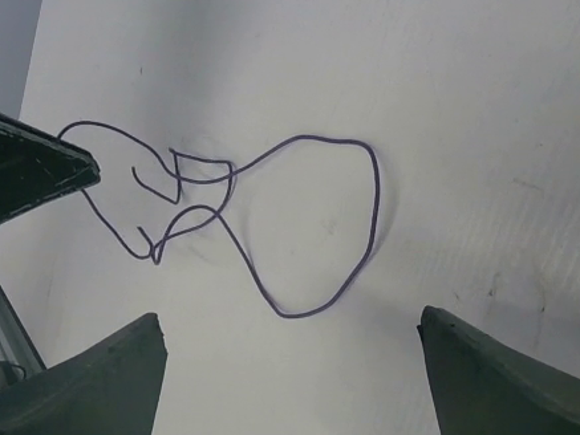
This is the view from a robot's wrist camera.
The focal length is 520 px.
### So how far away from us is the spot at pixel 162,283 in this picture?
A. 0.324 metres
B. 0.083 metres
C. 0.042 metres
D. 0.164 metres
A. 0.324 metres

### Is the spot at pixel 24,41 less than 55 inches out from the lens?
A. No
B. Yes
B. Yes

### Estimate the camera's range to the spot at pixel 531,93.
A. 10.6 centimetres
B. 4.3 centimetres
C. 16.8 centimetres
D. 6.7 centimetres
C. 16.8 centimetres

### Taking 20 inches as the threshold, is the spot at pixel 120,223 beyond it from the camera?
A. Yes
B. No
B. No

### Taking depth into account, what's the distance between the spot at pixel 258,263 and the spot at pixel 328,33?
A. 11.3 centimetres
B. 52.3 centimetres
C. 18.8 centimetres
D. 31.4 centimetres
A. 11.3 centimetres

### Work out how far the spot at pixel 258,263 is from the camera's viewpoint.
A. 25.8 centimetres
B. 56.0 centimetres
A. 25.8 centimetres

